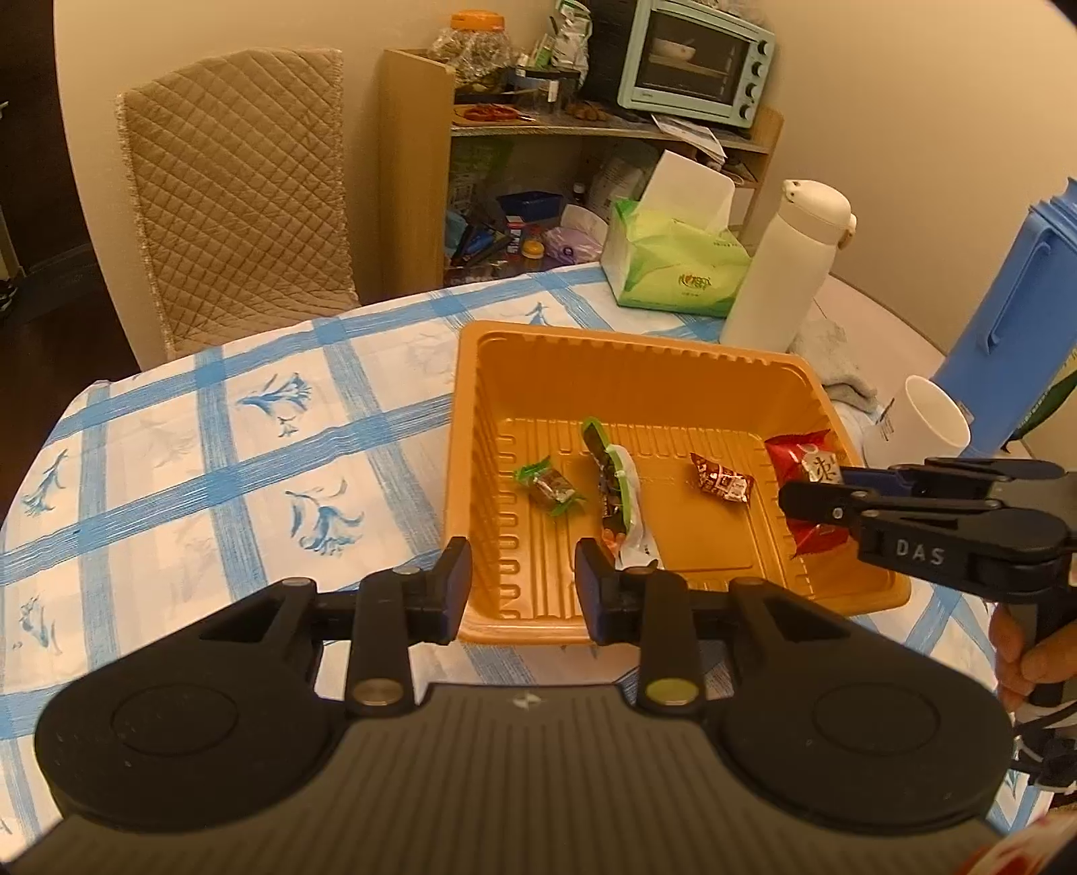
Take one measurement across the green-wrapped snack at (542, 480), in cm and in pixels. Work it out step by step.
Physical size ≈ 3.8 cm
Endpoints: (529, 464), (567, 510)
Size in the image = √((567 − 529)² + (510 − 464)²) = 60 px
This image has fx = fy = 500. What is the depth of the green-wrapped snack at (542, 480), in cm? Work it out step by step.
Distance from the camera = focal length × physical size ÷ size in the image = 500 × 3.8 ÷ 60 = 31.7 cm
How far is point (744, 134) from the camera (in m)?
1.079
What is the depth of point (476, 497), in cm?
25.3
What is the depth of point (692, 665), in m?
0.065
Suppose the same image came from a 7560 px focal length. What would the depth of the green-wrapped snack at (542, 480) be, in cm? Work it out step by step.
Distance from the camera = focal length × physical size ÷ size in the image = 7560 × 3.8 ÷ 60 = 478.8 cm
